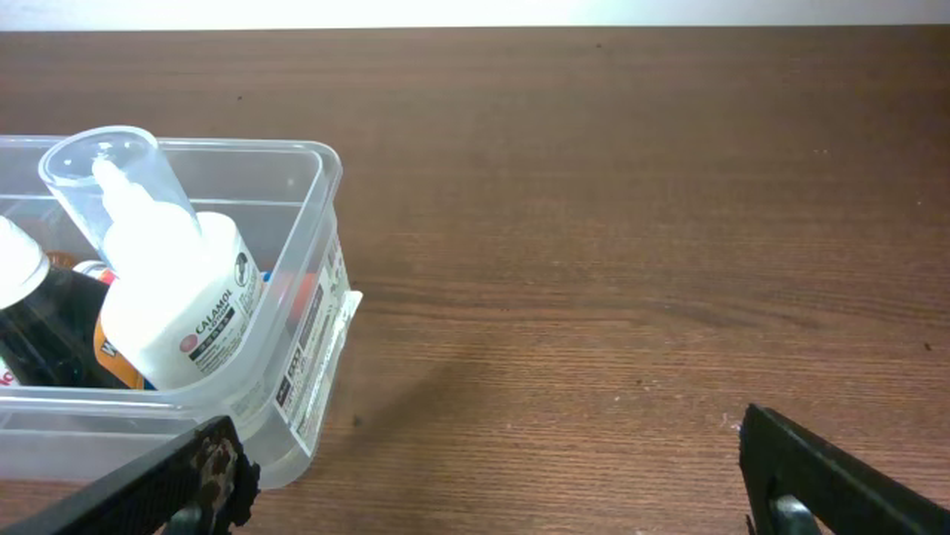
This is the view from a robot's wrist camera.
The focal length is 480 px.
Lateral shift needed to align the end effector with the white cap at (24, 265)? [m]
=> From here, 0.157 meters to the left.
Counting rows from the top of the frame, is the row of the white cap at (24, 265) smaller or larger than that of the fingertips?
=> The row number is smaller for the white cap at (24, 265).
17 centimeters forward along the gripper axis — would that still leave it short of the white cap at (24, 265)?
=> no
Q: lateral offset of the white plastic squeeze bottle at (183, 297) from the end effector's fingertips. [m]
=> About 0.095 meters to the left, I think.
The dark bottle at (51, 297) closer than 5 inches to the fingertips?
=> no
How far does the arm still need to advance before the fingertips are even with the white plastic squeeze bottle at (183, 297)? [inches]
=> Around 2.6 inches forward.
